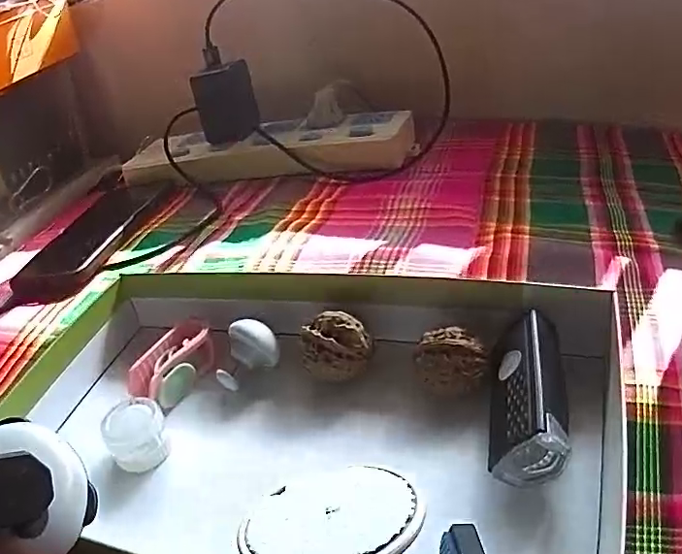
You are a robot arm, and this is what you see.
Which is farther away in this picture, pixel (14, 357) or pixel (419, 49)? -> Pixel (419, 49)
What's the depth to pixel (669, 25)? [centimeters] -> Approximately 42.2 centimeters
What's the camera-distance offset of pixel (31, 168) beyond pixel (644, 502)? [centimeters] -> Approximately 41.1 centimeters
Farther one, pixel (93, 437) or pixel (24, 532)? -> Pixel (93, 437)
how far is pixel (31, 168) from pixel (93, 437) in real life
[centimeters] -> Approximately 45.1 centimeters
Measure pixel (419, 49) to pixel (14, 357), straight line. [centimeters] -> Approximately 41.8 centimeters
Please estimate how far pixel (24, 532) lies from pixel (669, 25). [centimeters] -> Approximately 54.4 centimeters
